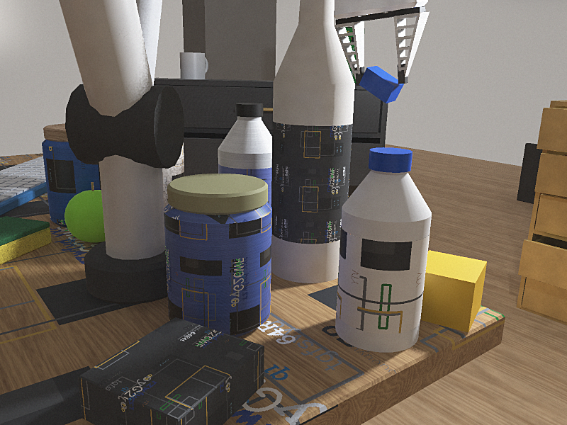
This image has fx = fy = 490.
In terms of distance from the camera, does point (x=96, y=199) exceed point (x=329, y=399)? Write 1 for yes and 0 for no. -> 1
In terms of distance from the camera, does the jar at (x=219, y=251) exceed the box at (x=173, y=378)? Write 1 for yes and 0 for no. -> 1
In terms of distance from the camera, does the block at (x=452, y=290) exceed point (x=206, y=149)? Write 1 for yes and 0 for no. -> 0
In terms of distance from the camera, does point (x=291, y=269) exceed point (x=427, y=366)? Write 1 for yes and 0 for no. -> 1
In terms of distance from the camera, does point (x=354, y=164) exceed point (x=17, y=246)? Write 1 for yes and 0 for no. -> 1
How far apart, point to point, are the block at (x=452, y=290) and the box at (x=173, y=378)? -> approximately 22.7 centimetres
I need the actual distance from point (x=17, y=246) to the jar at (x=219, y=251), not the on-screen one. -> approximately 28.9 centimetres
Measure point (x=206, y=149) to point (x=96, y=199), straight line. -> approximately 99.7 centimetres
